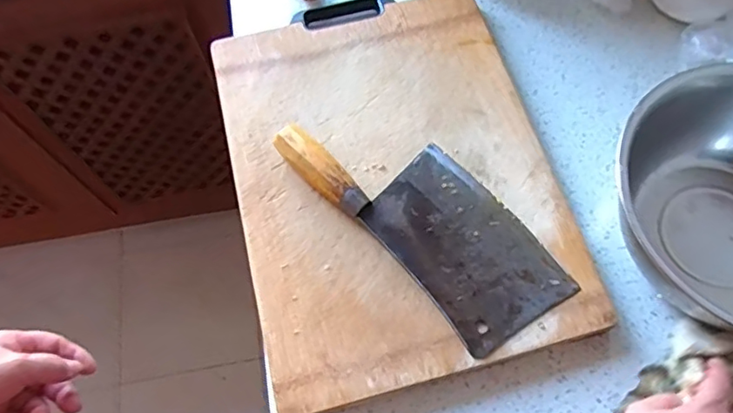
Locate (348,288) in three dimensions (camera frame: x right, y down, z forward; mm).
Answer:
(-14, 67, 475)

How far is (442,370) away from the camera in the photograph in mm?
447

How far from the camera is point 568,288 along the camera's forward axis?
1.518ft

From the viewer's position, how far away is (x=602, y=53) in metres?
0.59

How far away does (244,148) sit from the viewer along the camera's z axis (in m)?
0.54

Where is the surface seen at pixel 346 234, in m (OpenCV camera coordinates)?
(-0.017, 0.024, 0.498)

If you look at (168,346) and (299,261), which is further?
(168,346)

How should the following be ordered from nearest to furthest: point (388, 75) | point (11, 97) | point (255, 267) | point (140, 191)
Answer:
point (255, 267) → point (388, 75) → point (11, 97) → point (140, 191)

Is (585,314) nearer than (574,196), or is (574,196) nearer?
(585,314)

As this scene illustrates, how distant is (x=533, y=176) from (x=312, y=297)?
221 mm

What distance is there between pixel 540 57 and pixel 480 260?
0.25 metres

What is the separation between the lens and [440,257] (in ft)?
1.56

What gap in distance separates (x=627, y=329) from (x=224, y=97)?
421 millimetres

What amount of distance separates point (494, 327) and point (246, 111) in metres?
0.30

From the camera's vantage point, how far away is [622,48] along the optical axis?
0.59 m

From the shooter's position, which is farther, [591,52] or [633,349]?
[591,52]

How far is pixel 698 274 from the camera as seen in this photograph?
48.5cm

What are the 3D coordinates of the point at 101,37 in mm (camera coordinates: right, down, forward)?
(-364, -232, 807)

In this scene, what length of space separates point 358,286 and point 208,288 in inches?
35.76

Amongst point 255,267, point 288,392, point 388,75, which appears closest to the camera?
point 288,392

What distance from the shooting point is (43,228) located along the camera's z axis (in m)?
1.28

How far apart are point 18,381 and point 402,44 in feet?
1.41

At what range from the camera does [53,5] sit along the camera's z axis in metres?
0.74
